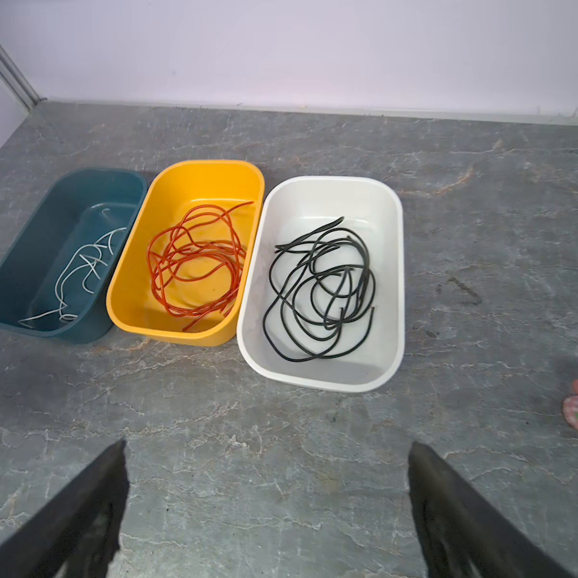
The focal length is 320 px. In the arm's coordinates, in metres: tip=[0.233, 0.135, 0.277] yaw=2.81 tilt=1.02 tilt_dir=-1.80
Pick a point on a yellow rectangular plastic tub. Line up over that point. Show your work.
Yellow rectangular plastic tub: at (224, 183)
Going straight down, the gripper lands at: (306, 479)
Gap right in the image: about -0.094 m
Gap up in the image: about 0.355 m
Image right, in the arm's axes = (cos(yaw), sin(yaw)) = (cos(2.81), sin(2.81)) = (-0.946, 0.326)
Image up, in the arm's axes = (-sin(yaw), cos(yaw)) = (-0.326, -0.946)
Move = gap right * image right + gap up * image up = -0.094 * (-0.946, 0.326) + 0.355 * (-0.326, -0.946) = (-0.027, -0.366) m
Goal = tip + move = (0.233, 0.135) + (-0.027, -0.366) = (0.206, -0.231) m
Distance to move = sqrt((-0.027)^2 + (-0.366)^2) = 0.367 m
Already lined up (within 0.02 m)? 0.367 >= 0.02, so no
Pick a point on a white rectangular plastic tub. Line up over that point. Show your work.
White rectangular plastic tub: at (308, 201)
Going straight down, the gripper lands at: (306, 479)
Gap right in the image: about 0.025 m
Gap up in the image: about 0.305 m
Image right, in the arm's axes = (cos(yaw), sin(yaw)) = (cos(2.81), sin(2.81)) = (-0.946, 0.326)
Image up, in the arm's axes = (-sin(yaw), cos(yaw)) = (-0.326, -0.946)
Move = gap right * image right + gap up * image up = 0.025 * (-0.946, 0.326) + 0.305 * (-0.326, -0.946) = (-0.123, -0.280) m
Goal = tip + move = (0.233, 0.135) + (-0.123, -0.280) = (0.110, -0.145) m
Distance to move = sqrt((-0.123)^2 + (-0.280)^2) = 0.306 m
Already lined up (within 0.02 m)? 0.306 >= 0.02, so no
